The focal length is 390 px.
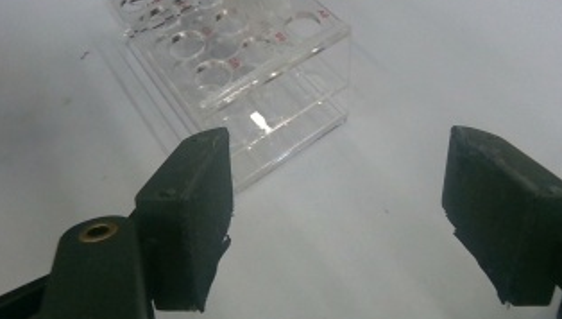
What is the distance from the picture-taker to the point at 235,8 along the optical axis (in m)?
0.187

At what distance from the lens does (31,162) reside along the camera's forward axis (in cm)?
24.1

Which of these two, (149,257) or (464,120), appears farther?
(464,120)

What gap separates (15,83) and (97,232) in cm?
25.6

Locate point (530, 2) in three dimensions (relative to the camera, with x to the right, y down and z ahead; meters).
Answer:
(0.179, -0.112, 0.264)

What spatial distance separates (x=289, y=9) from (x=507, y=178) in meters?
0.137

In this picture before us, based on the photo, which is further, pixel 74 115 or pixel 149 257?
pixel 74 115

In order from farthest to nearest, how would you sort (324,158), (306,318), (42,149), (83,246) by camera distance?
(42,149) > (324,158) > (306,318) > (83,246)

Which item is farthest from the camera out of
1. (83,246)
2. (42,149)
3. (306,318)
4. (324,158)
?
(42,149)

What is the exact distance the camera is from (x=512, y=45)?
0.246 metres

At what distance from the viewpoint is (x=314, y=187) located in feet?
0.701

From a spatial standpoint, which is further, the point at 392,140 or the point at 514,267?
the point at 392,140

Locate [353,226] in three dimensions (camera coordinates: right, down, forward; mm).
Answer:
(38, 35, 200)

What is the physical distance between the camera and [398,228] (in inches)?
7.73

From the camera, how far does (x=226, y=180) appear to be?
3.94 inches

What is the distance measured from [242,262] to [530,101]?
0.633ft

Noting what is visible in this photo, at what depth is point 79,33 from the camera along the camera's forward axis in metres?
0.294

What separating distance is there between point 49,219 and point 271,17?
0.162 metres

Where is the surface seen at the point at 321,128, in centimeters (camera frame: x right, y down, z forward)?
(2.4, -1.9, 23.1)

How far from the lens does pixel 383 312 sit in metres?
0.177

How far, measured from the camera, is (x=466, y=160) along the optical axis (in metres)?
0.089

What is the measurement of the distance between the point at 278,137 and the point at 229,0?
0.079 metres

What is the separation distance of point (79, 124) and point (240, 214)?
0.123 m
